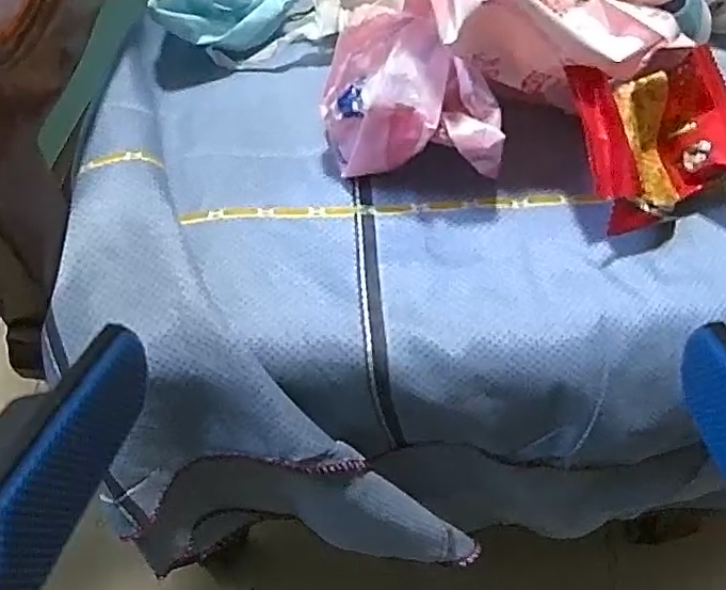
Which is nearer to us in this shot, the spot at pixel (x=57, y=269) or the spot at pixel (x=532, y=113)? Going with the spot at pixel (x=57, y=269).
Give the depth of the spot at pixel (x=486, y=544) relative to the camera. Close to 23.2 inches.
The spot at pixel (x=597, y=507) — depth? Looks like 12.0 inches.
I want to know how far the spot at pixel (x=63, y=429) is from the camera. The spot at pixel (x=63, y=429) sits about 3.4 inches away.
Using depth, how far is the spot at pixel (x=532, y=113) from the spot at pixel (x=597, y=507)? Roughly 7.9 inches.
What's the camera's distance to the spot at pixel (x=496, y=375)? About 9.0 inches from the camera.
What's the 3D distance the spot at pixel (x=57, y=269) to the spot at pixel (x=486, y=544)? Best guess: 19.5 inches.
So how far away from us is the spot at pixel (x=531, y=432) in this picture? Close to 9.7 inches.
